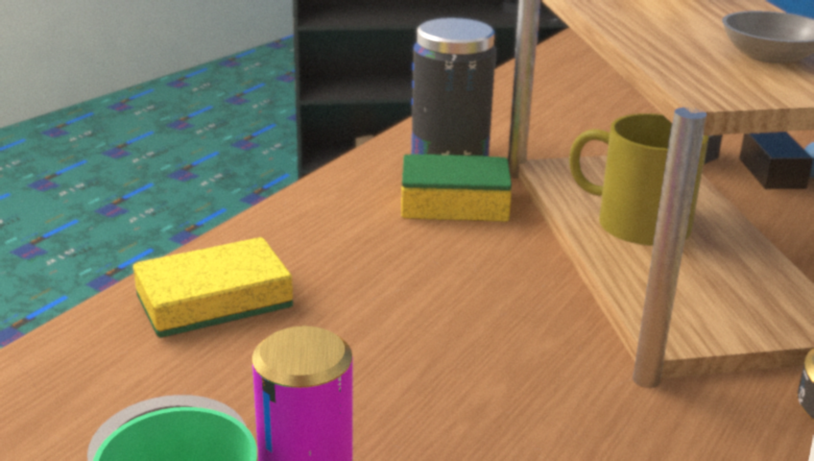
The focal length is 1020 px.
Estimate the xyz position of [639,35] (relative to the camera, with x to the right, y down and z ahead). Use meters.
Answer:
(0.181, -0.152, 0.792)

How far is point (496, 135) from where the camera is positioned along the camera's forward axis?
1.147m

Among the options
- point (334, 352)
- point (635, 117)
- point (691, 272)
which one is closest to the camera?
point (334, 352)

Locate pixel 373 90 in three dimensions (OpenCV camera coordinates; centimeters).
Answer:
(-7.2, -30.3, 220.0)

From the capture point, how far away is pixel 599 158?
3.467ft

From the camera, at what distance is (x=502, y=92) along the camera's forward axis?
1.269m

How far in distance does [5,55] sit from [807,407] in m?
2.535

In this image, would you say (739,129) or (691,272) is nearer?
(739,129)

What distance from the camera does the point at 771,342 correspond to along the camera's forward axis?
76.5 centimetres

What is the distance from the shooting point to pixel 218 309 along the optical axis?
79.1 centimetres

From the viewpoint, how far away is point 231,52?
341.1 centimetres

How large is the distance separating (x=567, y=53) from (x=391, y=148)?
418mm

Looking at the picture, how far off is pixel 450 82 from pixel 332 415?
0.521 metres

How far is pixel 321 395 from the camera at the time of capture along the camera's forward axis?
52.3 cm

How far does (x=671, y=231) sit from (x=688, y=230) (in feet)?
0.780

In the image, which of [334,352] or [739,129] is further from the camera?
[739,129]

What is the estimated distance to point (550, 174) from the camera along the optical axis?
1021 mm
